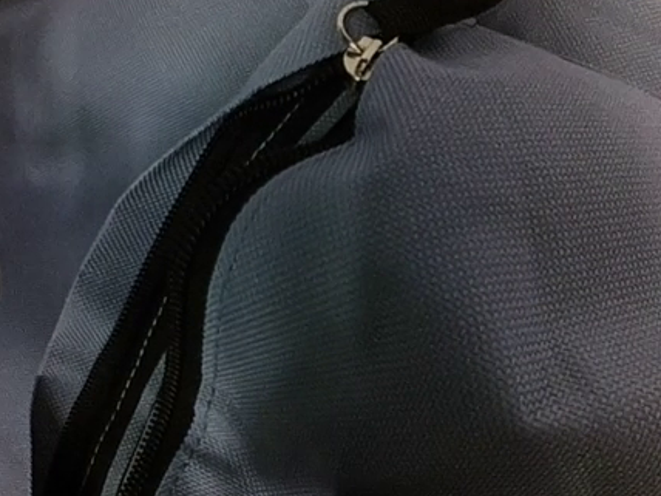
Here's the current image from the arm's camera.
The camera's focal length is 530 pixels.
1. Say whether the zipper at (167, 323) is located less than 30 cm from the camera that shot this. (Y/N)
Y
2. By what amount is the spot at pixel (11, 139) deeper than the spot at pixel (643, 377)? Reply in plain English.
The spot at pixel (11, 139) sits 10.0 cm further back.
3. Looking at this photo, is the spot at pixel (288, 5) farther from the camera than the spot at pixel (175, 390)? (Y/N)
Y
